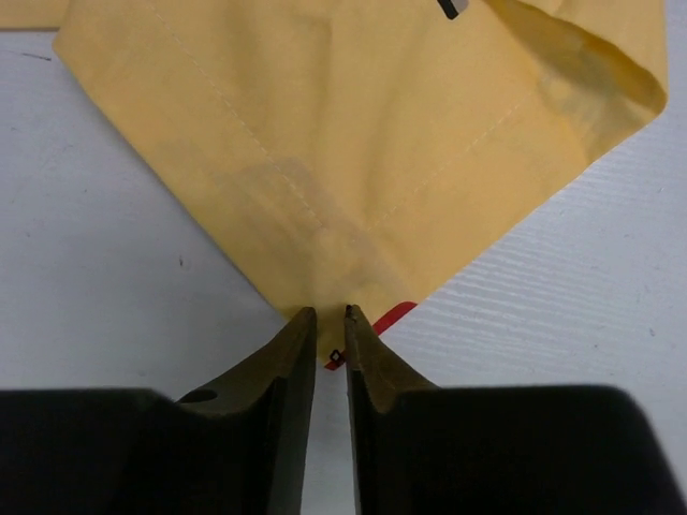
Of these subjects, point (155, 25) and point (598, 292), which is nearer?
point (155, 25)

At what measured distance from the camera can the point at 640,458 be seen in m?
0.030

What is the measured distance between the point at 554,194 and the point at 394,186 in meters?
0.056

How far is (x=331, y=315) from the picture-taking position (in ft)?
0.480

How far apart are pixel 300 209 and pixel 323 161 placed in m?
0.018

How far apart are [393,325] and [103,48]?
0.129 metres

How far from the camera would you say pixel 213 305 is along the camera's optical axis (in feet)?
0.489

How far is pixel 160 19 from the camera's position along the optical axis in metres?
0.130

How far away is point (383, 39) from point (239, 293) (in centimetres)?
9.6

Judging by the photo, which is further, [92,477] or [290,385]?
[290,385]

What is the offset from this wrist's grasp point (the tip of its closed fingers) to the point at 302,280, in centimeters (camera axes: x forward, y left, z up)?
(-0.5, 1.0, 1.2)

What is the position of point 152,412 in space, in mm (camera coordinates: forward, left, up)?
(34, 16, -12)

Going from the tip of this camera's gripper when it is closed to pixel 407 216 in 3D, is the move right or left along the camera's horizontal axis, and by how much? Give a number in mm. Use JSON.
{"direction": "right", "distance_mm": 26}

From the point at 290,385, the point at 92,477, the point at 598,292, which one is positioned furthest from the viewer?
the point at 598,292

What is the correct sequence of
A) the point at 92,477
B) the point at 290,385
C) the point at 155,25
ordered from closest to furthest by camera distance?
the point at 92,477 → the point at 290,385 → the point at 155,25

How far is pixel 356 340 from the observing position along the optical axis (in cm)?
10.7

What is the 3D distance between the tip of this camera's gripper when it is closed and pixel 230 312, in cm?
3.5

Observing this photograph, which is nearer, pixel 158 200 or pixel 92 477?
pixel 92 477

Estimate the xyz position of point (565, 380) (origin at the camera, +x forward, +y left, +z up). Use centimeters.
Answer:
(15.6, -8.2, -4.5)

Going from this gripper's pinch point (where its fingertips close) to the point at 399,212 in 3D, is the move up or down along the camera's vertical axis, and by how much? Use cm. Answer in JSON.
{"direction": "up", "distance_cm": 3.5}

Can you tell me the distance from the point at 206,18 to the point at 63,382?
5.31 inches

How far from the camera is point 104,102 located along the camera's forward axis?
0.132 metres

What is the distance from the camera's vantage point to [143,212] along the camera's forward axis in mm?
143

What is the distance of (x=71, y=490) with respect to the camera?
0.096 feet

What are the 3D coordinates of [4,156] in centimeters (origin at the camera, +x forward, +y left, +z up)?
(14.0, 11.3, 3.5)

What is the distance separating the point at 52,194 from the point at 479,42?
0.149 meters

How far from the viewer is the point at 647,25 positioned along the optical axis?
0.414 feet
